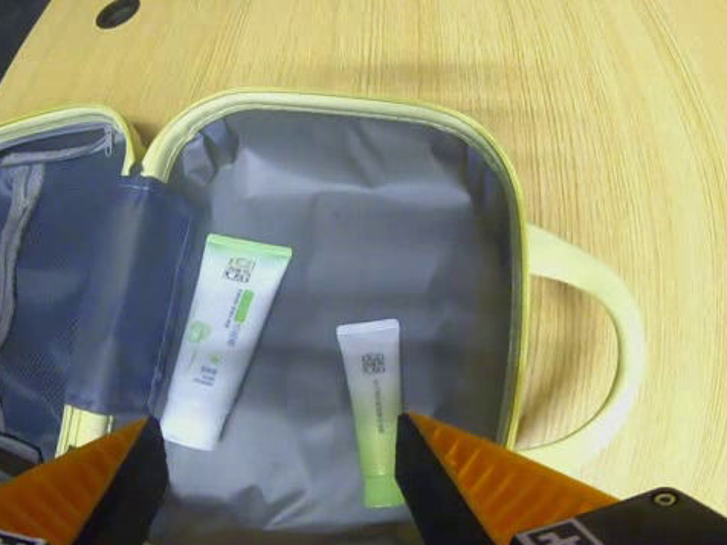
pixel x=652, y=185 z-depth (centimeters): 33.1
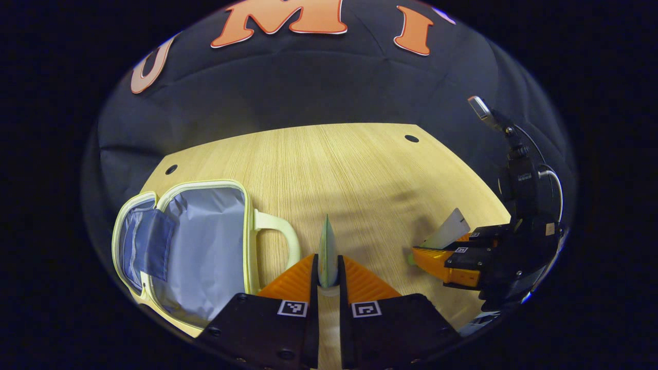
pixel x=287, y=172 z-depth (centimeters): 37.8
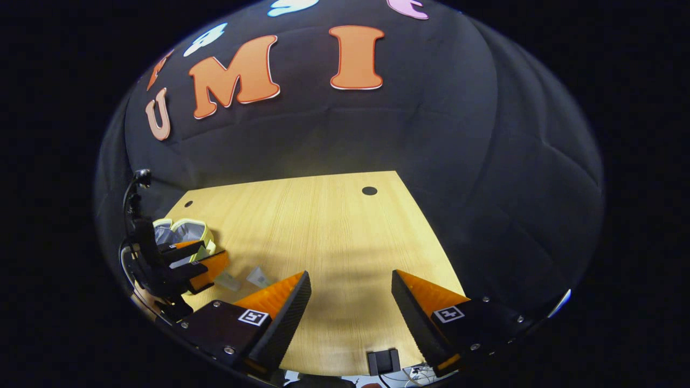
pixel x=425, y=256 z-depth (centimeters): 37.2
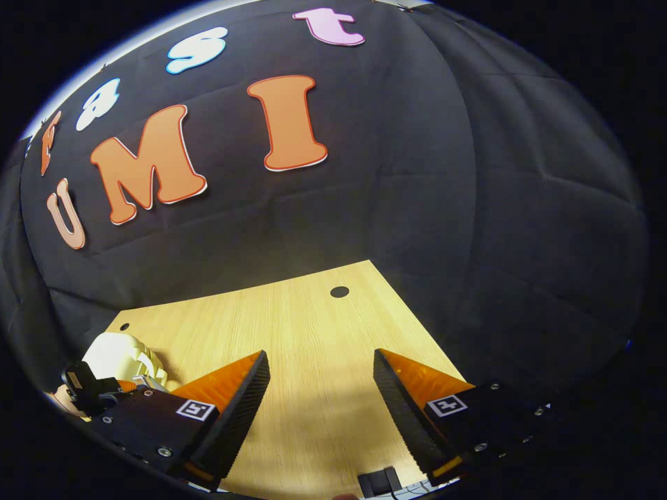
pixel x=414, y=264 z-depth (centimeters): 73.8
